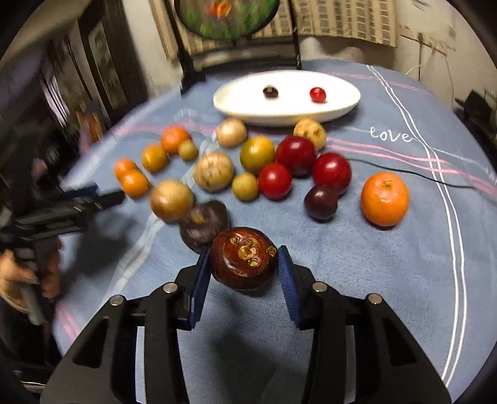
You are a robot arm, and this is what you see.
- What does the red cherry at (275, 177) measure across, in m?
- Probably around 0.030 meters.
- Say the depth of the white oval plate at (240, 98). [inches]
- 13.2 inches or so.
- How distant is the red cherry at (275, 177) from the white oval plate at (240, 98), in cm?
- Approximately 25.2 centimeters.
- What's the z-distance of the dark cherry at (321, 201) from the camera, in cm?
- That's 14.0 centimeters.
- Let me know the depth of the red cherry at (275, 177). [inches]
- 6.5 inches, roughly.
